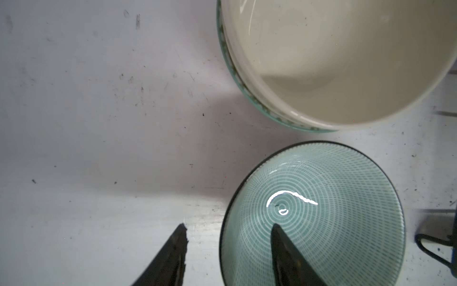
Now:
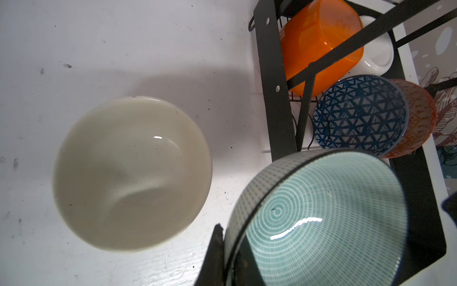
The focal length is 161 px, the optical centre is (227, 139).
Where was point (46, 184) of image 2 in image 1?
[165, 53]
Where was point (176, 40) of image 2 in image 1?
out of view
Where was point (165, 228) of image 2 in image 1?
[349, 112]
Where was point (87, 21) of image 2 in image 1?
out of view
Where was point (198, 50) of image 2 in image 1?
out of view
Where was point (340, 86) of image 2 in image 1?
out of view
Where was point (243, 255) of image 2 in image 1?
on the gripper
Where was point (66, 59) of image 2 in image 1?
out of view
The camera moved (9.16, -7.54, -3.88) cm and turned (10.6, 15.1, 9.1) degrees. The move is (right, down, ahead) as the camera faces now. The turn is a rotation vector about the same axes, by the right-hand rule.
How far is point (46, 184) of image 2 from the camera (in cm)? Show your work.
Match in image 1: (165, 53)
Lens distortion: small, but non-square pixels can throw off triangulation
Estimated depth ≈ 16.5 cm
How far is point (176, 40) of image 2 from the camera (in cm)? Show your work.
Match in image 1: out of view, so can't triangulate
Estimated depth ≈ 23.6 cm
